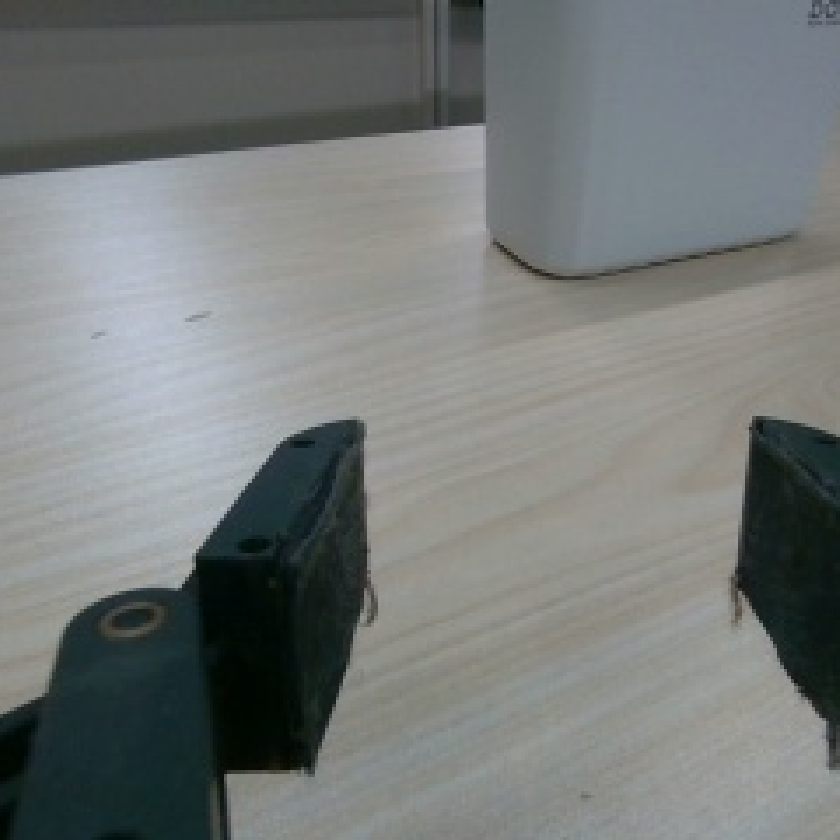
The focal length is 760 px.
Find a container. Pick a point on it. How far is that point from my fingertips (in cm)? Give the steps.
Where the fingertips would meet: at (562, 471), depth ~ 11.4 cm
Container: at (666, 120), depth ~ 27.4 cm
Forward = object depth - fingertip depth = 27.4 - 11.4 = 16.0 cm
Right of the fingertips ~ 5.2 cm
Down from the fingertips ~ -11.6 cm
Straight-line distance = sqrt(forward**2 + right**2 + down**2) = sqrt(16.0**2 + 5.2**2 + (-11.6)**2) = 20.4 cm
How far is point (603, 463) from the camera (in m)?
0.21
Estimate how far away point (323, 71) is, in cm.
144.1
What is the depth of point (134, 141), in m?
1.38
